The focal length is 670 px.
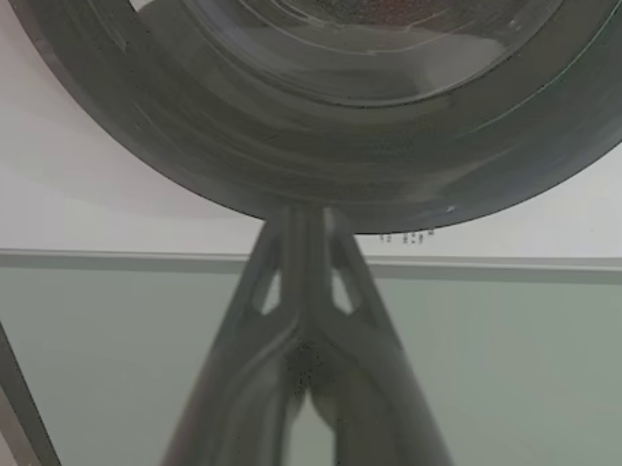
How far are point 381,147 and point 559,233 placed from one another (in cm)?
18.4

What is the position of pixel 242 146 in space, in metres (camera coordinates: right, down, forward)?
(-0.054, -0.069, 0.525)

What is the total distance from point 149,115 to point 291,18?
13.7 cm

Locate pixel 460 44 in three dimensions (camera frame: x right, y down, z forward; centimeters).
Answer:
(11.4, -14.5, 50.4)

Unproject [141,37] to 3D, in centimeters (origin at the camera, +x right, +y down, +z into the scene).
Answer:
(-12.3, -14.3, 48.3)

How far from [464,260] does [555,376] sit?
179mm

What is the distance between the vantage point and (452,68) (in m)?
0.512

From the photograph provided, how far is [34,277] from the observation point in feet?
2.313

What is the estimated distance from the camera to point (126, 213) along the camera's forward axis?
622 mm

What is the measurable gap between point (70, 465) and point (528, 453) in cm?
58.6

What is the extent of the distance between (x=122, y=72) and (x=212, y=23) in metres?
0.084

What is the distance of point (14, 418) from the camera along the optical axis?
3.148 ft

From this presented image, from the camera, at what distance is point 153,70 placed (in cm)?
49.4

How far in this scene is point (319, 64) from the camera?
54.0 cm

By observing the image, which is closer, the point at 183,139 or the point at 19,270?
the point at 183,139

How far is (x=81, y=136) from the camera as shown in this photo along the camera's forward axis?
0.579m

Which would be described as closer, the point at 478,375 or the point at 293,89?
the point at 293,89

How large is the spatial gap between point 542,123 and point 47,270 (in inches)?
19.76

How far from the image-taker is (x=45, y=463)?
0.925 metres

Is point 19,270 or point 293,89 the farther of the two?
point 19,270

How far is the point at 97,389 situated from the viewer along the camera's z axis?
80.3cm
